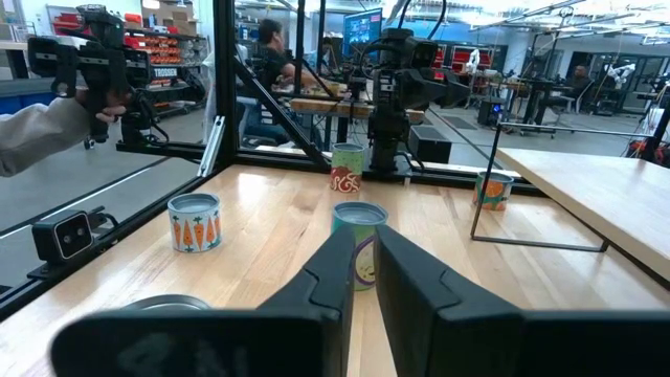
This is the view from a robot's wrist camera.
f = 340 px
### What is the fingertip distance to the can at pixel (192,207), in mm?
Approx. 384 millimetres.

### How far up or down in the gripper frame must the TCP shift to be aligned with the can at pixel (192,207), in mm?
Down 125 millimetres.

